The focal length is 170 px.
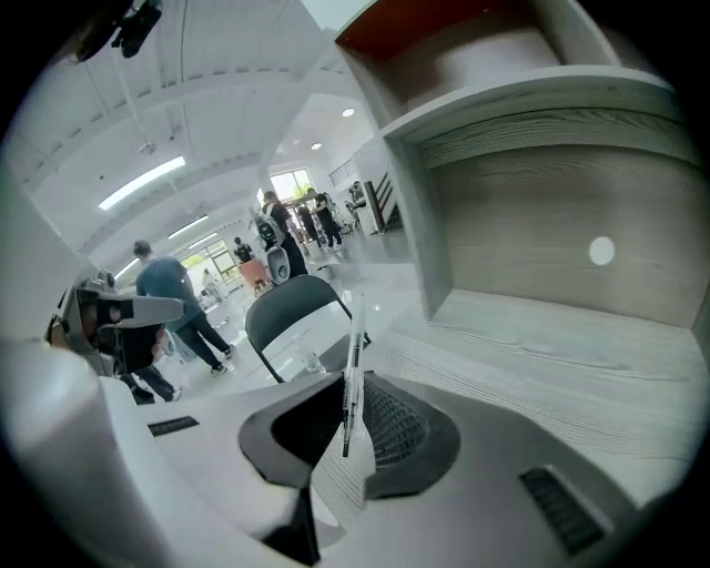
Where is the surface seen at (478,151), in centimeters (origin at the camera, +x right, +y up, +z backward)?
(20.4, 22.5, -19.1)

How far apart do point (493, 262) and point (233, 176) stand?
4.07 metres

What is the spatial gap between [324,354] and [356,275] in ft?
6.24

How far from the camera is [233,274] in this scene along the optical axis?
139.77 inches

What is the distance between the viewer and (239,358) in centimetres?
186.5

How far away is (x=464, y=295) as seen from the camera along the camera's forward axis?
1.113 feet

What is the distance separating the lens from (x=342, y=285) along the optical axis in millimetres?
2723

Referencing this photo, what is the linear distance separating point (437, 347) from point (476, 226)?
0.24 m

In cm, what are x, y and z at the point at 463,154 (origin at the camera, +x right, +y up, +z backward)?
(18.6, 22.9, -21.2)

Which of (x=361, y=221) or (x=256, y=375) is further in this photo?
(x=361, y=221)

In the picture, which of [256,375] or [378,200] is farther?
[378,200]

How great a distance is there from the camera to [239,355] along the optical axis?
1.93 metres

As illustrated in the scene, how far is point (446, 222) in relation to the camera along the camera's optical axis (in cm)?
30.9

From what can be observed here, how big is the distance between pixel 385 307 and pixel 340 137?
438.6cm

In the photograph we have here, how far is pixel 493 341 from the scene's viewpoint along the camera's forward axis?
21.7 cm

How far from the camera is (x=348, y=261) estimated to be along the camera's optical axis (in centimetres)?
274.4

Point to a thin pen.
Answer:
(351, 373)
